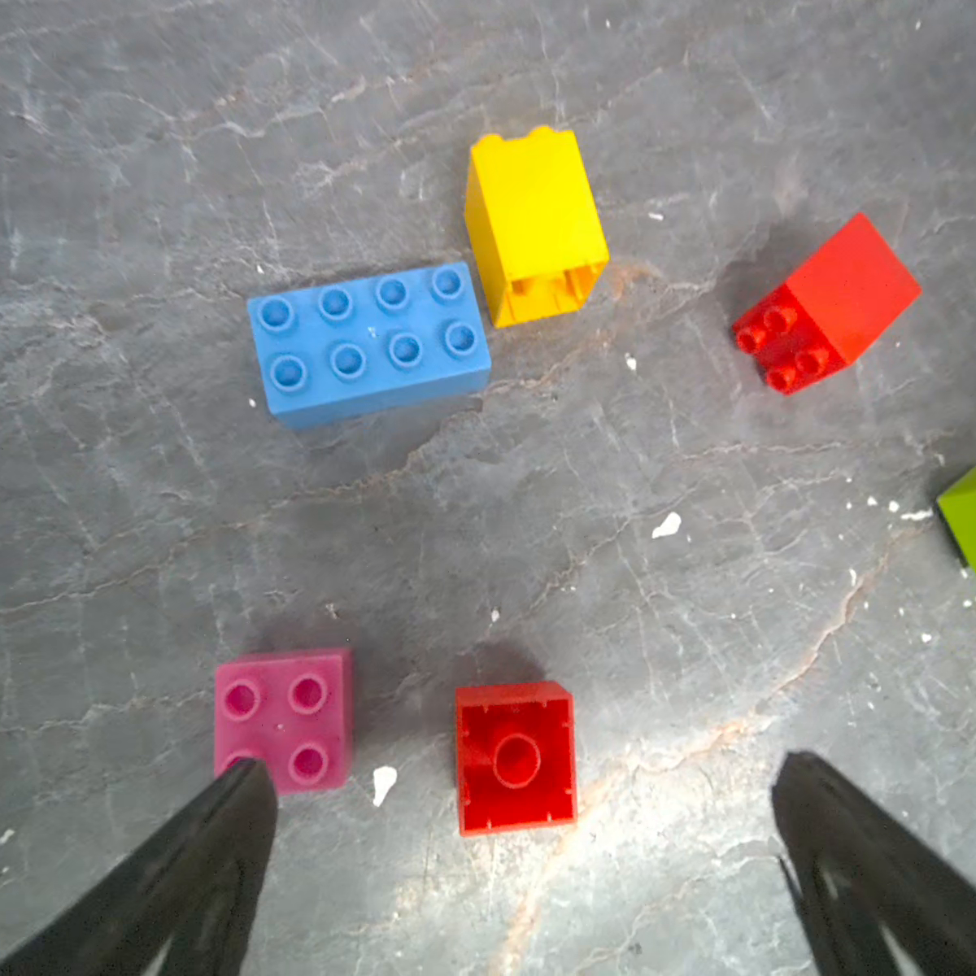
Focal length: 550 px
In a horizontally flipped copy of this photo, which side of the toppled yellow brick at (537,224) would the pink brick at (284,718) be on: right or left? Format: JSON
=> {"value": "right"}
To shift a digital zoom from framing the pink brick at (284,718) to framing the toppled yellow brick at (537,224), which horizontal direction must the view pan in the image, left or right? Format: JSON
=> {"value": "right"}
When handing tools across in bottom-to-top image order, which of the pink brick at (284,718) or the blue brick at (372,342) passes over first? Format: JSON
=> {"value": "the pink brick"}
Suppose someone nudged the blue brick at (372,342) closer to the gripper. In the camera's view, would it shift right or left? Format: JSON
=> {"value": "right"}
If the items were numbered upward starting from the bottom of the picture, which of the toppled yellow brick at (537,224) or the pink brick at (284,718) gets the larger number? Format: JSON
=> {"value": "the toppled yellow brick"}
